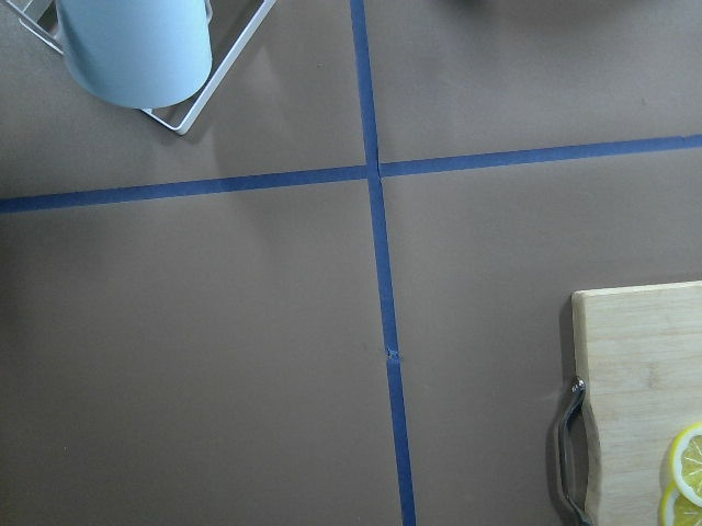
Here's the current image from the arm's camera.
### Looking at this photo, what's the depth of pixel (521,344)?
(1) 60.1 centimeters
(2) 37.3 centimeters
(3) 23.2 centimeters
2

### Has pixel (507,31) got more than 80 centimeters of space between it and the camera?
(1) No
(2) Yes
1

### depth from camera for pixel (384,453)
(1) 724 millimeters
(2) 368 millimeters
2

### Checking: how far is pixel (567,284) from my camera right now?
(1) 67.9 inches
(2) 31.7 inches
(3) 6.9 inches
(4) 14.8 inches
4

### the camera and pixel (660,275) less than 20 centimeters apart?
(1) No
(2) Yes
1

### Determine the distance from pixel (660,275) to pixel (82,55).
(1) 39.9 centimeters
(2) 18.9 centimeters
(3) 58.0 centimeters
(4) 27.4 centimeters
1

